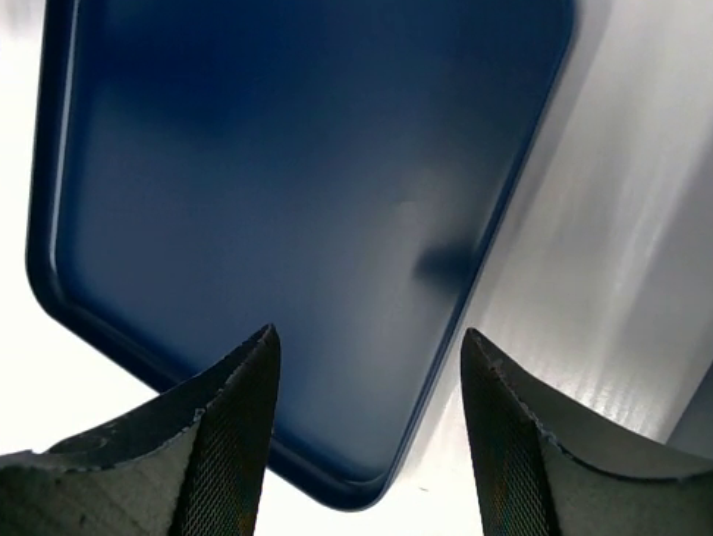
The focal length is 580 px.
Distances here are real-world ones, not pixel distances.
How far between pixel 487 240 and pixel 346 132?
0.053 metres

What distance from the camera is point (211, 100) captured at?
19.7cm

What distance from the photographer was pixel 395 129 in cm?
16.6

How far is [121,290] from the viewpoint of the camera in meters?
0.242

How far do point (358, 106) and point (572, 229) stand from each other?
7.1 cm

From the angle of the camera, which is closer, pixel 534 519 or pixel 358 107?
pixel 534 519

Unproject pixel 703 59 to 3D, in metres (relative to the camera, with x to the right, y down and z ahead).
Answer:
(0.079, -0.047, 0.126)

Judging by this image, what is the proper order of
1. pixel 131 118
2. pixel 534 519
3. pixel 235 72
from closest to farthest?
1. pixel 534 519
2. pixel 235 72
3. pixel 131 118

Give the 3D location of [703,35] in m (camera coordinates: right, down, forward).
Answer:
(0.078, -0.052, 0.125)

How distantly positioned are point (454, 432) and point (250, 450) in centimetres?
8.8

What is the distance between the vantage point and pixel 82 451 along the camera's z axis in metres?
0.073

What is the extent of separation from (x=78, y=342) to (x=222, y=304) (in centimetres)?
9.3

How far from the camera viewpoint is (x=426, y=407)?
0.597ft

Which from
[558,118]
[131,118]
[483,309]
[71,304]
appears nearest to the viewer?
[558,118]

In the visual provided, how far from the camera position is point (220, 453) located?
0.090 m

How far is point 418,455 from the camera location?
18.7 cm

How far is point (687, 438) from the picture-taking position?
13.9cm

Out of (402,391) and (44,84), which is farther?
(44,84)

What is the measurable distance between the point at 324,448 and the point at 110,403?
4.51 inches

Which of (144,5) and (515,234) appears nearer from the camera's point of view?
(515,234)

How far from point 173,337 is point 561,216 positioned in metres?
0.157

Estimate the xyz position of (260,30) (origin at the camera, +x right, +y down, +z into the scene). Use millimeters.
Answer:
(-30, -75, 181)

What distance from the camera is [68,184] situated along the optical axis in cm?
24.4
